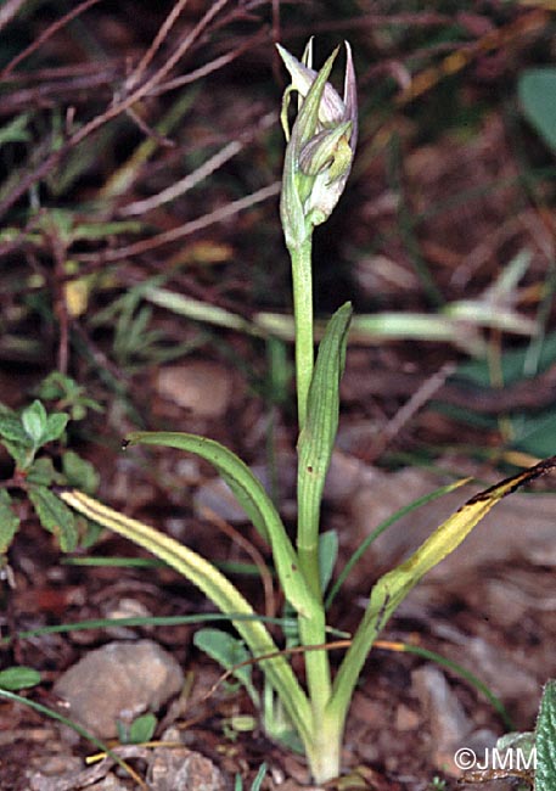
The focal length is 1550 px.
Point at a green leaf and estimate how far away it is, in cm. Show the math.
Position in the image: (319, 432)
Edges: (309, 576), (346, 303)
Span in the image = sqrt((346 - 309)^2 + (576 - 303)^2) = 275 px
Real span ≈ 8.0 cm
Depth = focal length * real span / span in the image = 1550 * 8.0 / 275 = 45.1 cm
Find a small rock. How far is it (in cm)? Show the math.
Position in the image: (118, 684)
Edges: (67, 703), (177, 663)
Span in the image = sqrt((177 - 67)^2 + (703 - 663)^2) = 117 px
Real span ≈ 3.8 cm
Depth = focal length * real span / span in the image = 1550 * 3.8 / 117 = 50.3 cm
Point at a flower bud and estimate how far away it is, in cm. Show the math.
Position in the image: (316, 145)
Edges: (302, 242), (336, 50)
Span in the image = sqrt((336 - 302)^2 + (242 - 50)^2) = 195 px
Real span ≈ 5.5 cm
Depth = focal length * real span / span in the image = 1550 * 5.5 / 195 = 43.7 cm
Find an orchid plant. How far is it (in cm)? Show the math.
Position in the image: (314, 446)
Edges: (308, 50), (314, 774)
Span in the image = sqrt((314 - 308)^2 + (774 - 50)^2) = 724 px
Real span ≈ 21.6 cm
Depth = focal length * real span / span in the image = 1550 * 21.6 / 724 = 46.2 cm
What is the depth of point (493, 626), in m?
0.59
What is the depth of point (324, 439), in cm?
45.1
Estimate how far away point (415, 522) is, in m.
0.64
